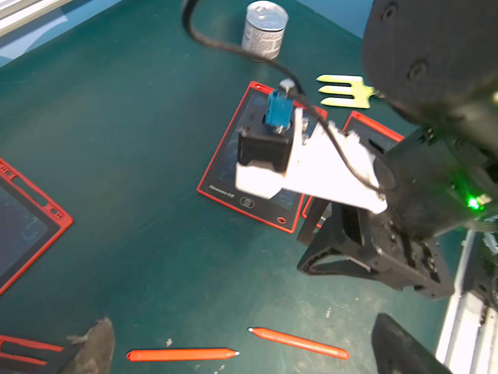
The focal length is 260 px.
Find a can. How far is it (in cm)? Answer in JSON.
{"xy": [266, 18], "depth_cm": 45.1}
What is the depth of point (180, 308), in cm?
29.8
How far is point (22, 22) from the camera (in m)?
0.381
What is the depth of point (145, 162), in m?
0.368
